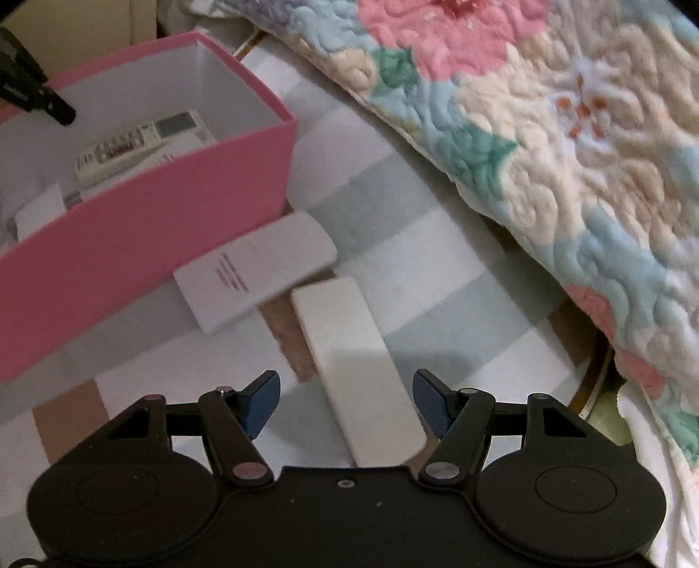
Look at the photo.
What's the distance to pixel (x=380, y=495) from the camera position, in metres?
About 0.051 metres.
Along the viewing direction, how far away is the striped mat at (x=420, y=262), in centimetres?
About 26.4 centimetres.
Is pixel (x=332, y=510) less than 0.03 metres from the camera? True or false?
False.
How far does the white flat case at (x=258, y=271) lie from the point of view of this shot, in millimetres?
About 229 millimetres.
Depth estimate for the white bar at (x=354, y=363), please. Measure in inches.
About 8.7 inches.
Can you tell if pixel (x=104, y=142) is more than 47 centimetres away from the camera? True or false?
False.
